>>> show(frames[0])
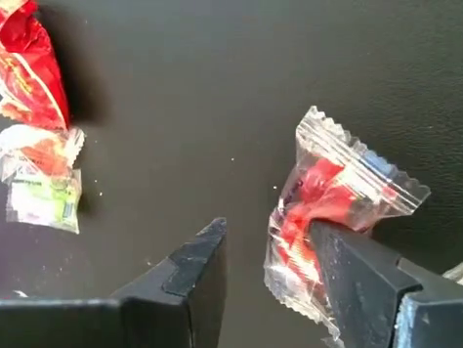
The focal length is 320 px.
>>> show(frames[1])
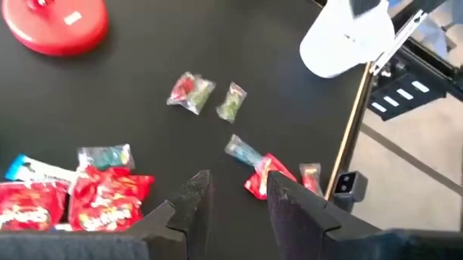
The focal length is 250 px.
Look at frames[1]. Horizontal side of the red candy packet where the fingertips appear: right
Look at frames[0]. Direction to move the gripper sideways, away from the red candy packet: right.
